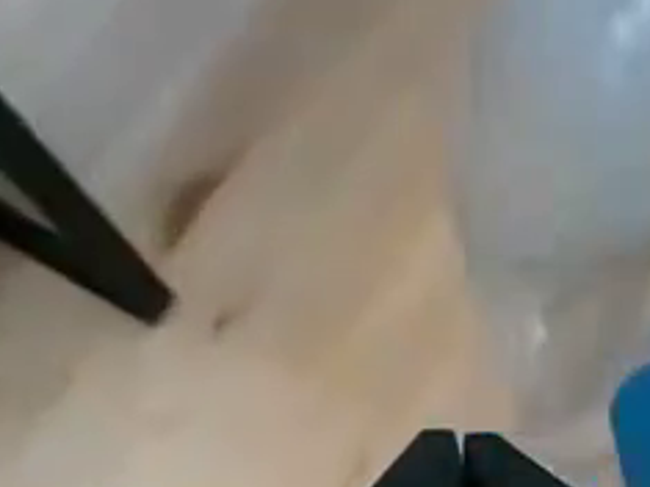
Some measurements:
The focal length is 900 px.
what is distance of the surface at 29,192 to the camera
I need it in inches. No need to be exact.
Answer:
I'd say 8 inches.
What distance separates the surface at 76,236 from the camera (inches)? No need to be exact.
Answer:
Depth: 9 inches.
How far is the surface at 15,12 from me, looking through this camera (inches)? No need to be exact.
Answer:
The surface at 15,12 sits about 14 inches away.
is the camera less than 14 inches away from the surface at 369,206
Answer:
yes
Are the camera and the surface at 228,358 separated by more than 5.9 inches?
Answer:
yes
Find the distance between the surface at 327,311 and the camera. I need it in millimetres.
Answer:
I'd estimate 238 millimetres.
